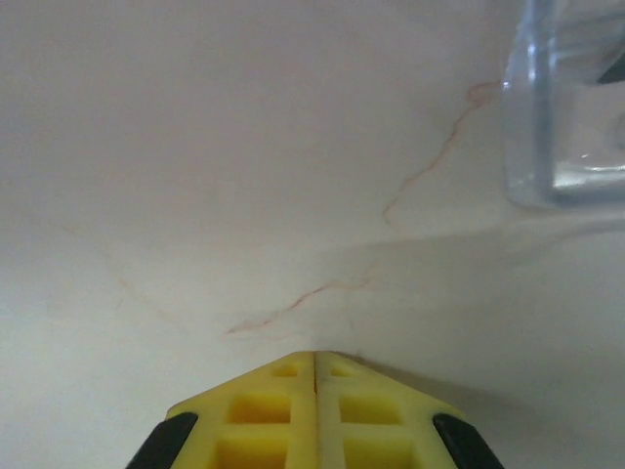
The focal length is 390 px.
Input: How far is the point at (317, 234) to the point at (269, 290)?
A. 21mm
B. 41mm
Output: A
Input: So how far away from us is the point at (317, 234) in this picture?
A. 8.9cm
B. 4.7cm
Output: A
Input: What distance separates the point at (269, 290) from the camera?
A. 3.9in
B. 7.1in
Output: A
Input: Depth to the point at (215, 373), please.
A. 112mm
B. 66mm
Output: A
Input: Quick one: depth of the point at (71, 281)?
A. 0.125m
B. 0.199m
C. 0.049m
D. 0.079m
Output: A
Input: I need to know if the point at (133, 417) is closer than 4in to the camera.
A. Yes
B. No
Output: B
